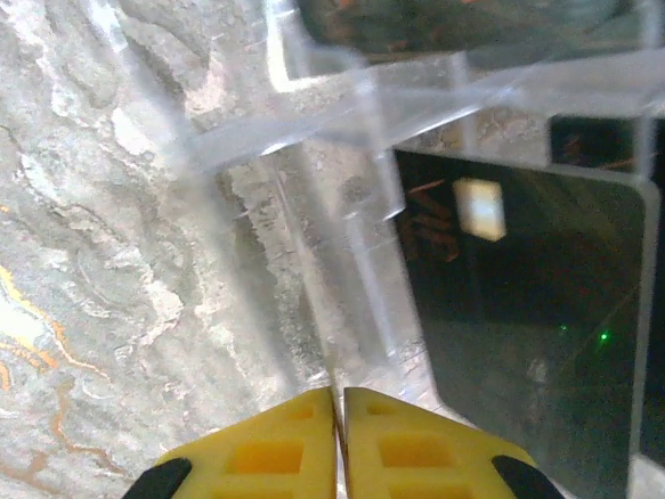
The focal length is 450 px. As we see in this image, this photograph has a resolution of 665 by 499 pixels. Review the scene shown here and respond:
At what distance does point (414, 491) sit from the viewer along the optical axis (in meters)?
0.059

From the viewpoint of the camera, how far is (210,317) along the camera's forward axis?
0.125m

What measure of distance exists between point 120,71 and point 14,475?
112mm

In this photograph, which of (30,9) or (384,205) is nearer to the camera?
(30,9)

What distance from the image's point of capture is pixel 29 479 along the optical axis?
0.408ft

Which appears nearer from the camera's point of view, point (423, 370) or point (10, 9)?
point (10, 9)

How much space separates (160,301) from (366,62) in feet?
0.268

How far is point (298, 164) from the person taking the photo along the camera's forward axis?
11.6 centimetres

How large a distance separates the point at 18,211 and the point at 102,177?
19 mm

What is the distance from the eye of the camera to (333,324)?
0.142 meters

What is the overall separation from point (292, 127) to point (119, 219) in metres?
0.047

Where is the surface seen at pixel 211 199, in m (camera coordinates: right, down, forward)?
(-0.030, -0.013, 0.112)

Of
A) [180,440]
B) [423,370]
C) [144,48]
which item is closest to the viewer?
[144,48]

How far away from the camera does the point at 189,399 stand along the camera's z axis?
0.133 meters

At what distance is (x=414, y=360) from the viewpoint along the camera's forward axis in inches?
6.35

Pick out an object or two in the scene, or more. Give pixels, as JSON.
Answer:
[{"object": "card", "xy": [525, 309]}]

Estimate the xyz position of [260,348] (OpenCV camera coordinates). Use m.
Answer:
(-0.022, 0.030, 0.136)

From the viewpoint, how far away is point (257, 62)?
103mm
